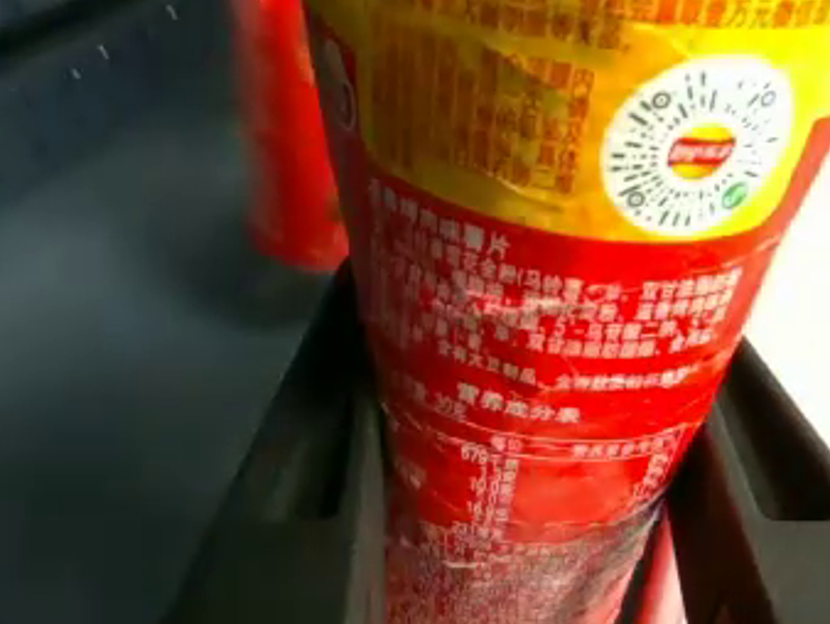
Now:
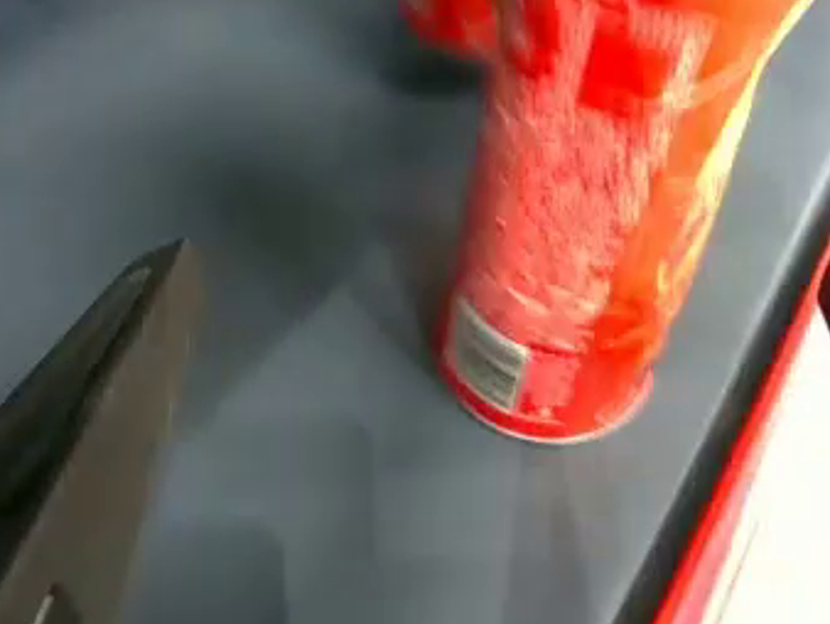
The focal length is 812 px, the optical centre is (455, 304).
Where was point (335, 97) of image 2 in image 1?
[167, 342]
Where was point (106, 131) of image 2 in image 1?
out of view
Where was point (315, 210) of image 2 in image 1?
[145, 487]
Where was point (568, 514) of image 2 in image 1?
out of view
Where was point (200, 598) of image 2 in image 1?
out of view
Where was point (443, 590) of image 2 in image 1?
out of view
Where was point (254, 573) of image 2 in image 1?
out of view
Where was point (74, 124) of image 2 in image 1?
out of view
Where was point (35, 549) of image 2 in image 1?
on the gripper
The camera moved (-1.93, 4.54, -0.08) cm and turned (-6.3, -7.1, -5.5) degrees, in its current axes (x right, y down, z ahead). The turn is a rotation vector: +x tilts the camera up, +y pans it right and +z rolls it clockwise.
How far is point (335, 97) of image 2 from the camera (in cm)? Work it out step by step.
Match in image 1: (167, 342)
Lens distortion: small
Corrected for the turn = (167, 342) rotated by (6.3, 7.1, 5.5) degrees = (277, 231)
Shift in y = 231 - 97 = 134 px
Pixels from centre = 231 - 304 = -73 px
Depth = (focal length × move down - pixels from centre × move ahead) / shift = (812 × 4.54 - (-73) × (-0.08)) / 134 = (3686.48 - 5.84) / 134 = 3680.64 / 134 = 27.5 cm
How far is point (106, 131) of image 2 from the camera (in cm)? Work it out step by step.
Match in image 1: out of view, so can't triangulate
Depth by eye ≈ 25.1 cm
